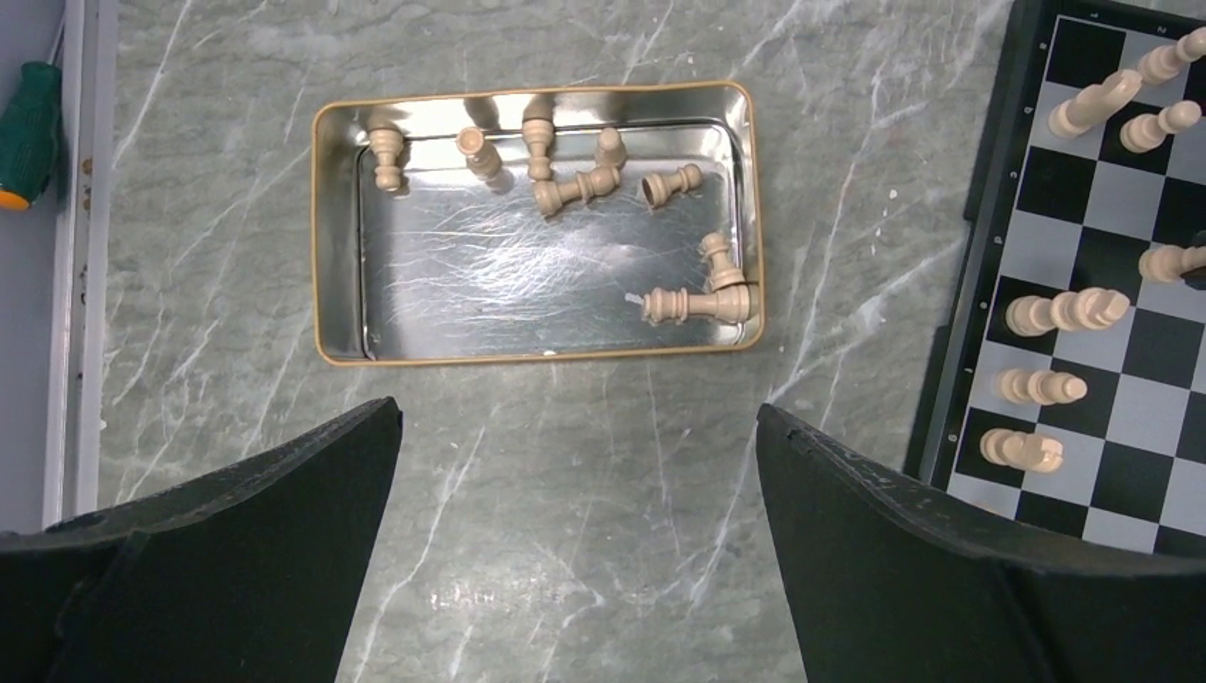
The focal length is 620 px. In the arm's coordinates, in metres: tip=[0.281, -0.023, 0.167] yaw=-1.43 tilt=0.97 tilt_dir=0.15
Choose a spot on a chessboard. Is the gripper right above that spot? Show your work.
Chessboard: pixel (1078, 202)
Spot straight below the gripper: (594, 407)
Gap right in the image ≈ 0.226 m
Gap up in the image ≈ 0.097 m
Image right, in the arm's axes = (cos(yaw), sin(yaw)) = (cos(-1.43), sin(-1.43)) = (0.140, -0.990)
Image up, in the arm's axes = (-sin(yaw), cos(yaw)) = (0.990, 0.140)
Move = gap right * image right + gap up * image up = 0.226 * (0.140, -0.990) + 0.097 * (0.990, 0.140) = (0.128, -0.210) m
New position = tip + move = (0.281, -0.023) + (0.128, -0.210) = (0.409, -0.233) m
Length of the move = sqrt(0.128^2 + (-0.210)^2) = 0.246 m
Lined up (within 0.02 m)? 0.246 >= 0.02, so no
